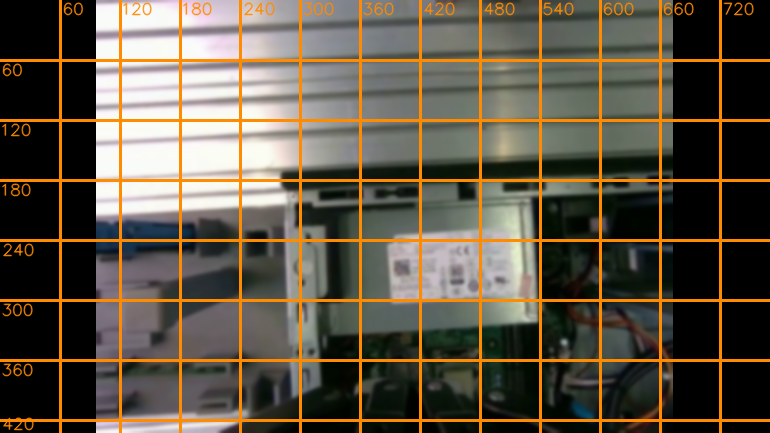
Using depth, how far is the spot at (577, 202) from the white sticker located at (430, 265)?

~104 mm

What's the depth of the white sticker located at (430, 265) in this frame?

~223 mm

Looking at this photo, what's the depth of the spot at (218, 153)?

~381 mm

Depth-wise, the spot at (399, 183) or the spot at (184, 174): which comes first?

the spot at (399, 183)

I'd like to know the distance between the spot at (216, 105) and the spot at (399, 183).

~275 mm

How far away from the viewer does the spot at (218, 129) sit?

~382 mm

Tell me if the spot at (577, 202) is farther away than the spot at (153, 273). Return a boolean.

false

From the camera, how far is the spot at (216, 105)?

~383 mm

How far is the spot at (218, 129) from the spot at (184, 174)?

~60 mm

